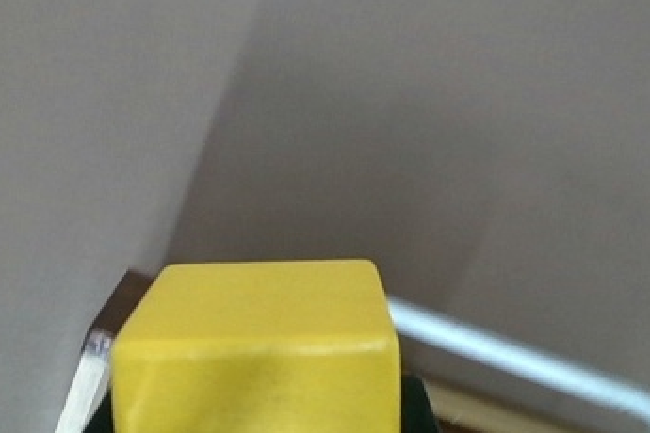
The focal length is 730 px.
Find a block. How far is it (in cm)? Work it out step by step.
Pixel: (255, 368)
Edges: (115, 431), (397, 426)
Size in the image = √((397 - 115)² + (431 - 426)²) = 282 px
Actual size ≈ 4.9 cm
Depth = focal length × actual size / size in the image = 730 × 4.9 / 282 = 12.7 cm
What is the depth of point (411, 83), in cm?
42.3
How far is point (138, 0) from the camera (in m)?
0.408
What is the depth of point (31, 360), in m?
0.444
